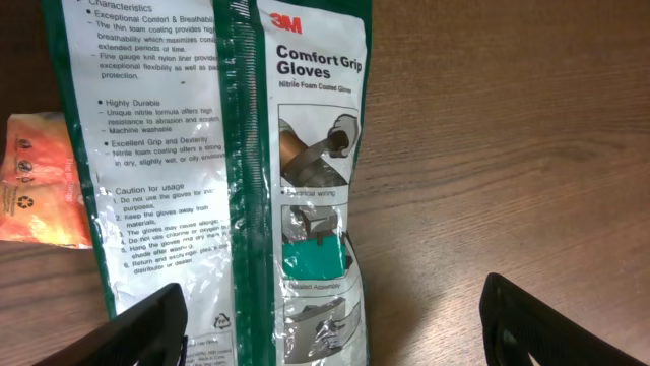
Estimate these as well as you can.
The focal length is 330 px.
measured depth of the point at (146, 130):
5.1 in
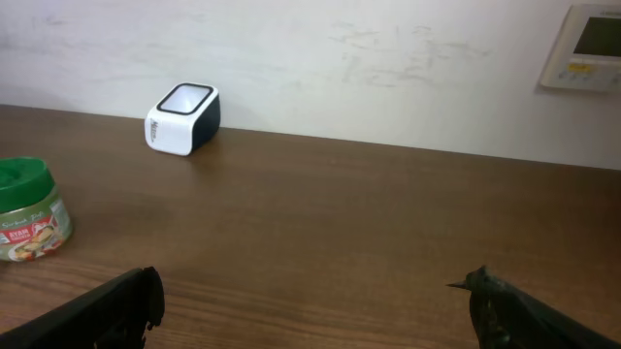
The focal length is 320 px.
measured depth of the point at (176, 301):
11.0 in
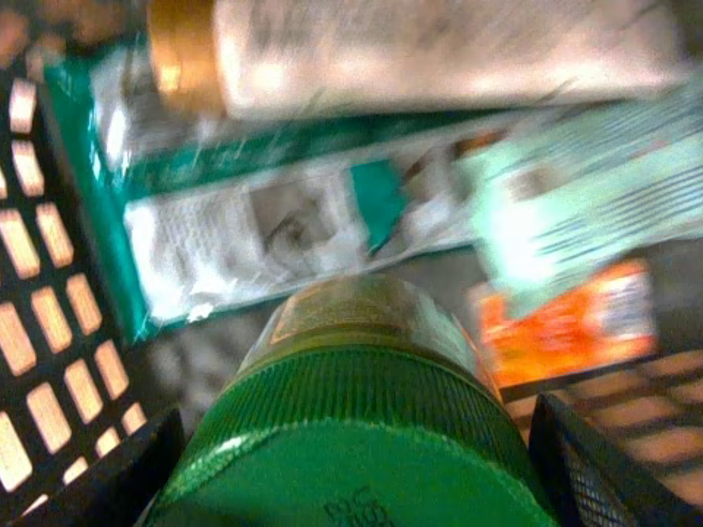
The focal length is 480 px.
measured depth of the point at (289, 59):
7.2 in
